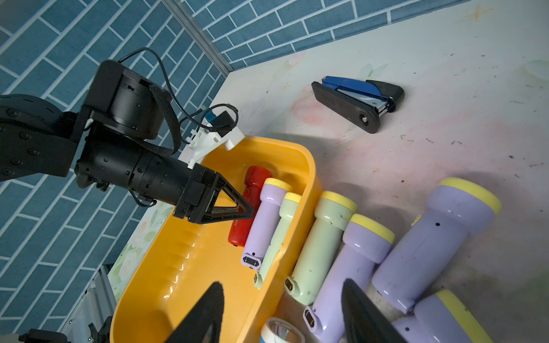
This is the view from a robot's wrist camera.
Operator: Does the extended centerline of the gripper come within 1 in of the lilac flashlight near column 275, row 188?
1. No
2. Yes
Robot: 1.
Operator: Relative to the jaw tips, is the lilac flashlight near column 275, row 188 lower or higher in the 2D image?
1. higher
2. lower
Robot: 1.
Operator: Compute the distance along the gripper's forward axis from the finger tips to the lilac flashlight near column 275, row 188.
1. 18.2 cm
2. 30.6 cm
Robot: 1.
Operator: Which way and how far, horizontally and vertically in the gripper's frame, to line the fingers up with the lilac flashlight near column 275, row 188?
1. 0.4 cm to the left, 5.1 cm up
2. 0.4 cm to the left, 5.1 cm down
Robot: 2.
